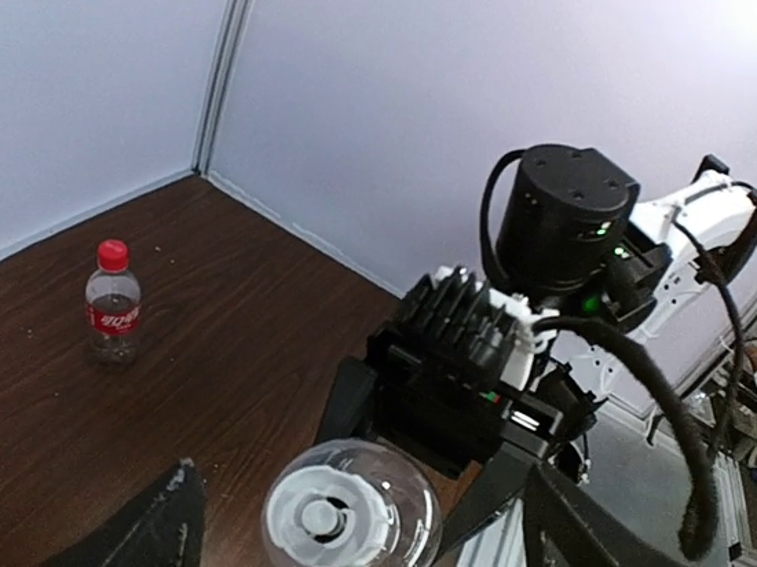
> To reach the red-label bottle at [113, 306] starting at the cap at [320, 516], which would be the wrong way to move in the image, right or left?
right
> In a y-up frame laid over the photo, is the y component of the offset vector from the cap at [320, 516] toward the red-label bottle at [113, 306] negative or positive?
positive
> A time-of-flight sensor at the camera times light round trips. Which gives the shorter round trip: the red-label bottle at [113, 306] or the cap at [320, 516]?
the cap
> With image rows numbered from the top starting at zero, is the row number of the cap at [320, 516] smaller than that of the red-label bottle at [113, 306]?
no
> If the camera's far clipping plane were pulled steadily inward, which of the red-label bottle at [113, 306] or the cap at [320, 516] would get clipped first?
the red-label bottle
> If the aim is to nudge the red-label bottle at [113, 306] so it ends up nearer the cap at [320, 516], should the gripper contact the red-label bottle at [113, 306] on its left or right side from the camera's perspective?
left
